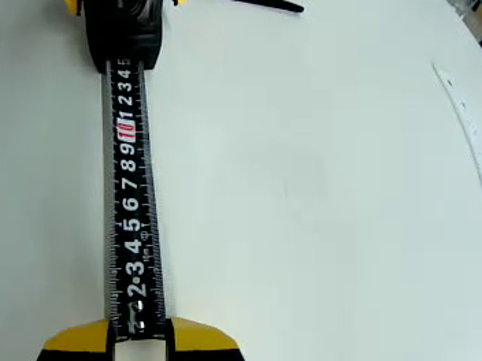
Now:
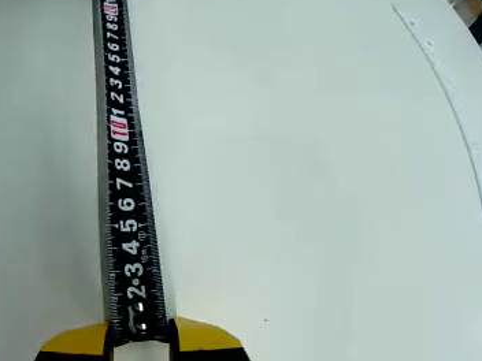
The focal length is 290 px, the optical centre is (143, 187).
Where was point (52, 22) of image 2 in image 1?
[53, 111]
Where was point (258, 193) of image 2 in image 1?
[278, 348]
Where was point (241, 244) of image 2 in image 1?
out of view
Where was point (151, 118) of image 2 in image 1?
[172, 269]
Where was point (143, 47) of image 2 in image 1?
[165, 162]
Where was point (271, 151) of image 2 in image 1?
[300, 300]
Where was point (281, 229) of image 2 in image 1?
out of view
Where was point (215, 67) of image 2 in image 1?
[251, 193]
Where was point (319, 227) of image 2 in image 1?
out of view
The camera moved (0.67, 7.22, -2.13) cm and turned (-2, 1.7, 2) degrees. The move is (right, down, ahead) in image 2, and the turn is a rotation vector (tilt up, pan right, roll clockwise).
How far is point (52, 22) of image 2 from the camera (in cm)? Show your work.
Match in image 1: (53, 111)
Lens distortion: too large to triangulate
Estimated depth: about 17.9 cm
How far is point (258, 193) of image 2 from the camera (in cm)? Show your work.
Match in image 1: (278, 348)
Lens distortion: too large to triangulate
Estimated depth: about 14.6 cm
